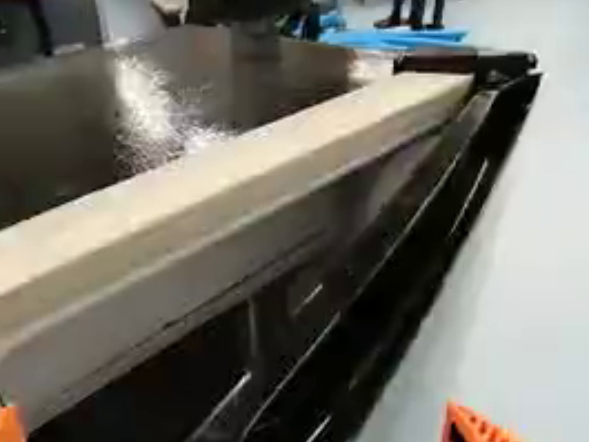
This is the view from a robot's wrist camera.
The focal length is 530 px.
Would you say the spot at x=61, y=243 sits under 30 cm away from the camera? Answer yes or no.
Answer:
Yes.
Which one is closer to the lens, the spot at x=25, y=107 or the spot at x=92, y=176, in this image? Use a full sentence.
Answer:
Out of the spot at x=25, y=107 and the spot at x=92, y=176, closest to the camera is the spot at x=92, y=176.
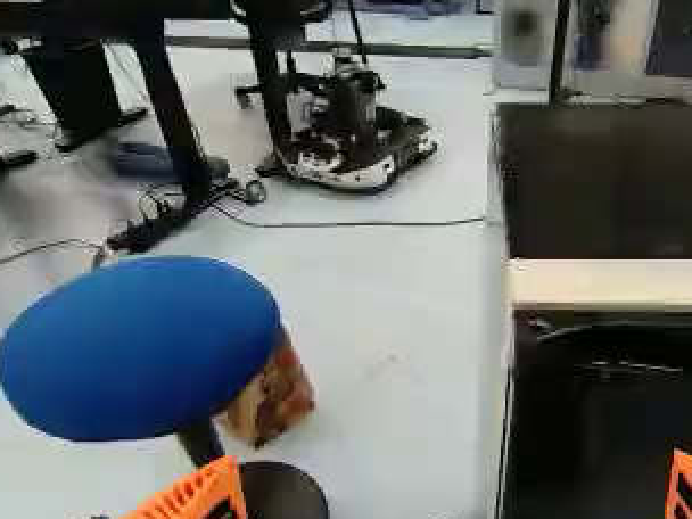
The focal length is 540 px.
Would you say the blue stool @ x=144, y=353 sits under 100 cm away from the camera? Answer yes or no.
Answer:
Yes.
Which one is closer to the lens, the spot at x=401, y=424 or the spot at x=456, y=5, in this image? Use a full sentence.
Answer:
Out of the spot at x=401, y=424 and the spot at x=456, y=5, closest to the camera is the spot at x=401, y=424.
